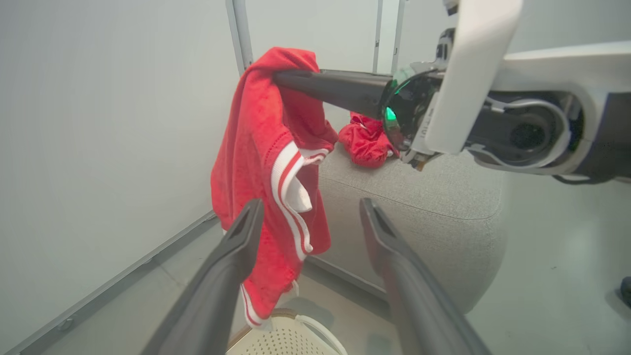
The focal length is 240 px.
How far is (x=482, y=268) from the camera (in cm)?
38.5

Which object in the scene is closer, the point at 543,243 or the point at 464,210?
the point at 464,210

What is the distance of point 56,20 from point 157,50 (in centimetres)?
18.5

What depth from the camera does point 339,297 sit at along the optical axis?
638mm

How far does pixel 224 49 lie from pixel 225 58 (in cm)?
2.5

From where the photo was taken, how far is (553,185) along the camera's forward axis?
973mm

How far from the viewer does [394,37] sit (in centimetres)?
135.4

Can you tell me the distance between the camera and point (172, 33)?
1.883 feet

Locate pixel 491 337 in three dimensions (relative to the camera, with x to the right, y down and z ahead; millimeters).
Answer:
(397, 339, 526)

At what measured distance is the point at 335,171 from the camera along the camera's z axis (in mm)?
492

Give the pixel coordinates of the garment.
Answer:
(257, 163)

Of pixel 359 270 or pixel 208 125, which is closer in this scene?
pixel 359 270

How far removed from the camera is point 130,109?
1.792ft

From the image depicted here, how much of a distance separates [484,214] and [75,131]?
79.0 cm

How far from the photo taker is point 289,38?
0.896 metres

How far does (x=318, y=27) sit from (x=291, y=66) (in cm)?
104.0

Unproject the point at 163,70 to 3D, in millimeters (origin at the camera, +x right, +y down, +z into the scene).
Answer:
(-378, -292, 583)

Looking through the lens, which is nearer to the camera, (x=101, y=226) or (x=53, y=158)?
(x=53, y=158)
